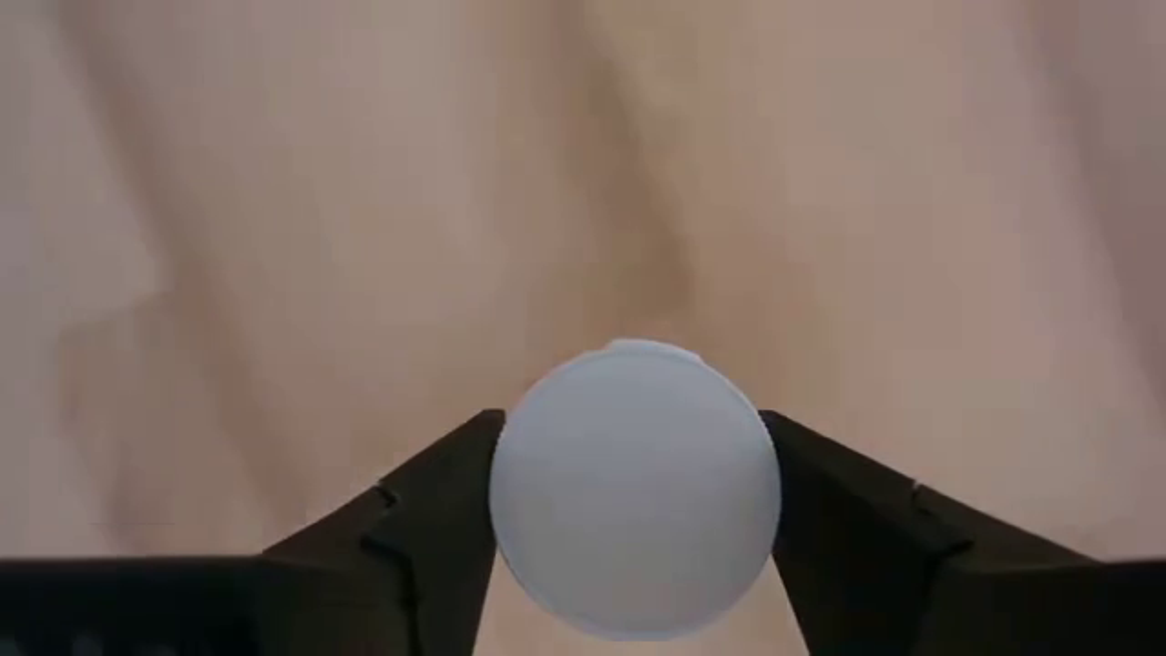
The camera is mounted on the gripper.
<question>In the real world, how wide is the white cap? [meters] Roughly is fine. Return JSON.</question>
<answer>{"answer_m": 0.05}</answer>
